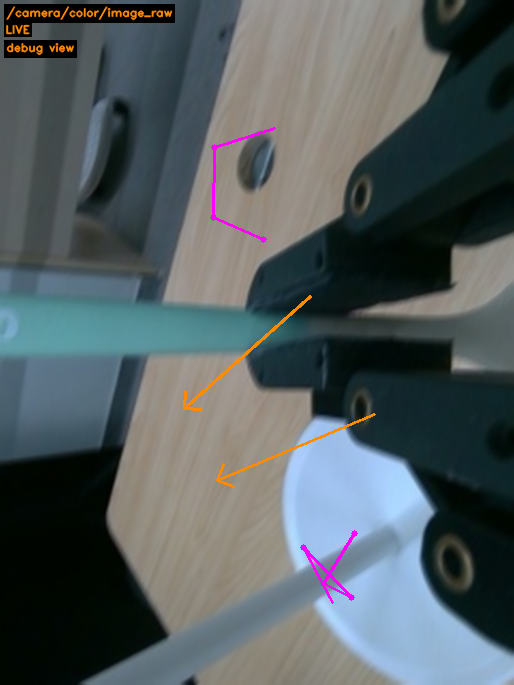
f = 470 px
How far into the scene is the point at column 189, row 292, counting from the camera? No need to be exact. approx. 51 cm
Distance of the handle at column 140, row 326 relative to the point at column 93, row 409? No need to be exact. approx. 180 cm
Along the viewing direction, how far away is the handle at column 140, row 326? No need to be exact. approx. 9 cm
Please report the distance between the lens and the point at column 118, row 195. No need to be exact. approx. 182 cm
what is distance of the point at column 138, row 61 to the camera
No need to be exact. approx. 170 cm
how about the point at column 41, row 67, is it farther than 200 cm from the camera no
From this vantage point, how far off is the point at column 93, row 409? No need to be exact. approx. 176 cm
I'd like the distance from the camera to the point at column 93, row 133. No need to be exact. approx. 167 cm
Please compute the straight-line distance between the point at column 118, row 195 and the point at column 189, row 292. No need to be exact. approx. 148 cm
